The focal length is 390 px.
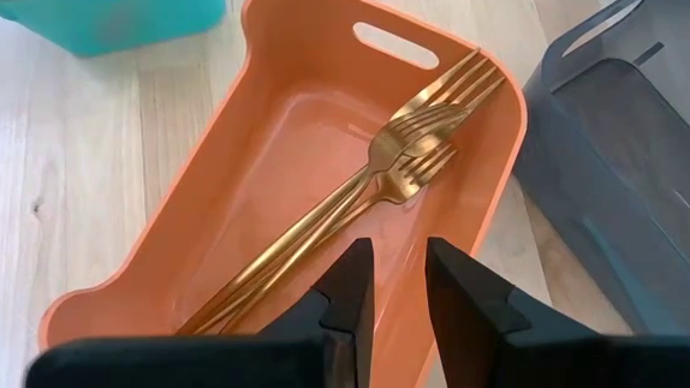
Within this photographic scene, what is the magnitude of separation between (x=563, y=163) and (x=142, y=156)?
247mm

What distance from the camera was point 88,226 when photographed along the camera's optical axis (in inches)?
9.43

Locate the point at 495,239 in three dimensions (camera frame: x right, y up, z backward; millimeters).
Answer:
(94, -28, -238)

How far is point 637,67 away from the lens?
26.5 cm

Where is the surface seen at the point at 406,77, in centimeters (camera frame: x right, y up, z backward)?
(3.4, 6.4, -21.3)

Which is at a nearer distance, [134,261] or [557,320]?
[557,320]

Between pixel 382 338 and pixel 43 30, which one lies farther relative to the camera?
pixel 43 30

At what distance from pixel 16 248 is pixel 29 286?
0.03 meters

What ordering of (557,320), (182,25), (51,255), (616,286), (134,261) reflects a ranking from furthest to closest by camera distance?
(182,25)
(51,255)
(616,286)
(134,261)
(557,320)

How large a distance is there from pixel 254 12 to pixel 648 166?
26.0 cm

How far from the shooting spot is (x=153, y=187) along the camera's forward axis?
9.66 inches

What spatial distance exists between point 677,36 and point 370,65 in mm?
235

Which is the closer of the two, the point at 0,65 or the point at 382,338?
the point at 382,338

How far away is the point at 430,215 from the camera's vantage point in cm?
23.6

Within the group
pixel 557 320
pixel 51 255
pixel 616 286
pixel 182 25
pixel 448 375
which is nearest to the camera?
pixel 557 320

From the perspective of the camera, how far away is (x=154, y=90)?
0.856 ft

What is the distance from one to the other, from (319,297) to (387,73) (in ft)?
0.57

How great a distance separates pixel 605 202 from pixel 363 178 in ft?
0.40

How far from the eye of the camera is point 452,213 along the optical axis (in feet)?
0.69

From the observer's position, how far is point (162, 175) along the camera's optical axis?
0.25m

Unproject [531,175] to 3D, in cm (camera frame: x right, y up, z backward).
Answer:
(11.2, 1.1, -22.9)

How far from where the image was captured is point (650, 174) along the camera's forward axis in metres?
0.25

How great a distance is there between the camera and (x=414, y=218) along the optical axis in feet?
0.78
